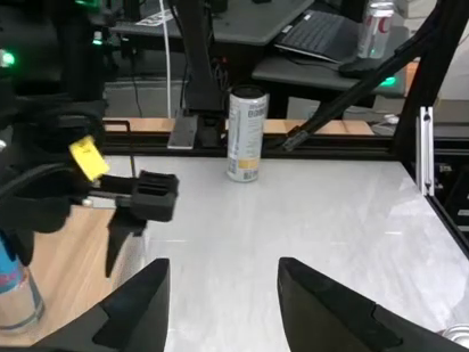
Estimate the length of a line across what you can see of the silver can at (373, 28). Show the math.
Real span ~ 6.5 cm
Edges: (362, 26), (389, 32)
Apparent span = sqrt((389 - 362)**2 + (32 - 26)**2) = 28 px
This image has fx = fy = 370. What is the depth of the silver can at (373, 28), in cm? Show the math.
Distance = focal length * real span / apparent span = 370 * 6.5 / 28 = 85.9 cm
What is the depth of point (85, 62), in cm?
22.2
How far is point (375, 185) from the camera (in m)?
0.615
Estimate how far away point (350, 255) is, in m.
0.495
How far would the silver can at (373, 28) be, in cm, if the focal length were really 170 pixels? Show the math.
Distance = focal length * real span / apparent span = 170 * 6.5 / 28 = 39.5 cm
